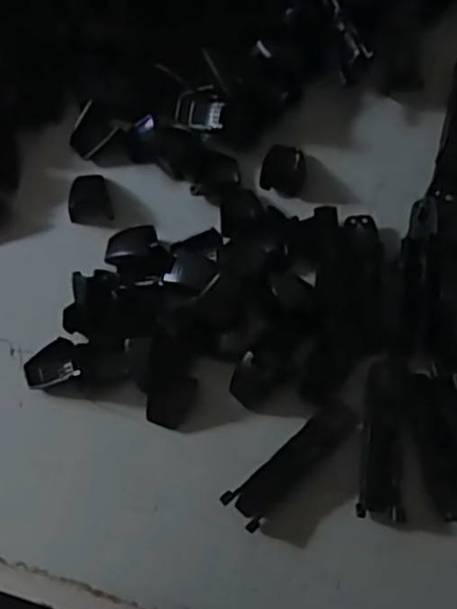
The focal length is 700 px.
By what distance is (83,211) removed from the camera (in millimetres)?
316

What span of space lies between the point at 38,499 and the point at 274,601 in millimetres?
104

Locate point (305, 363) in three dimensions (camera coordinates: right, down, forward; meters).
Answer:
(0.032, 0.026, 0.295)

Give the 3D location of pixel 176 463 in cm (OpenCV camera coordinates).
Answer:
(-2.1, 6.6, 28.2)

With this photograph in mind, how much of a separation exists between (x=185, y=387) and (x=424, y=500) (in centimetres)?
10.7

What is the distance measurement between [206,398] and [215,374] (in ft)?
0.035

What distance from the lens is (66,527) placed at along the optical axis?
27.2 centimetres

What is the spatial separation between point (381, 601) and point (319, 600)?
0.081 feet

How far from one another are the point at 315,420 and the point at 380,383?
3.1 cm

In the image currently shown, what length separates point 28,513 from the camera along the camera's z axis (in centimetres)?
27.3

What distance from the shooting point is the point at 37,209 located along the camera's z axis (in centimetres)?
32.0

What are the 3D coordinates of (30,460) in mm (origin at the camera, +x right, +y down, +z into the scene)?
(-83, 65, 281)

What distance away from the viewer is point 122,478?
28.0cm

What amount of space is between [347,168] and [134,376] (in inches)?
5.42

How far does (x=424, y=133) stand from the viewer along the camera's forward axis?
0.340 metres

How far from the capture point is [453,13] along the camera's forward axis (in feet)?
1.174

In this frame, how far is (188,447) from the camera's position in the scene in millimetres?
285

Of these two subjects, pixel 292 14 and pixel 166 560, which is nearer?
pixel 166 560

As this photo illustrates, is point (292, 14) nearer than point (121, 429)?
No

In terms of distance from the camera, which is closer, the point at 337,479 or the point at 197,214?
the point at 337,479

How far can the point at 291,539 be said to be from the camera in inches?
10.81
